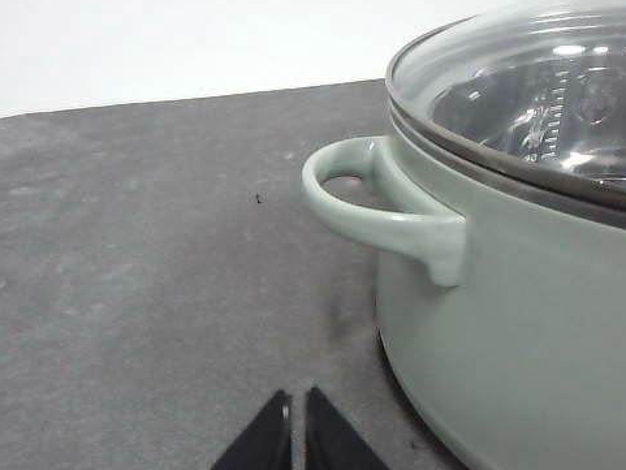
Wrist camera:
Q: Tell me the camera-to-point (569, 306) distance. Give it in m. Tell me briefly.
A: It's 0.158 m away.
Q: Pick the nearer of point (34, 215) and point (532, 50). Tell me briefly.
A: Point (532, 50) is closest.
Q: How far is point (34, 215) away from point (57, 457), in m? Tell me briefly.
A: Best guess: 0.272 m.
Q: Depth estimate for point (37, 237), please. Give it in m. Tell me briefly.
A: Depth: 0.454 m.
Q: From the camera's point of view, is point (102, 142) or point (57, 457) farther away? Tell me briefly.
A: Probably point (102, 142).
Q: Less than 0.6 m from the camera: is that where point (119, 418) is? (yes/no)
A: yes
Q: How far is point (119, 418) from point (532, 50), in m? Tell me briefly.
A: Approximately 0.277 m.
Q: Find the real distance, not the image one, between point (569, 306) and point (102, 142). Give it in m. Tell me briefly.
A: Around 0.568 m, point to point.
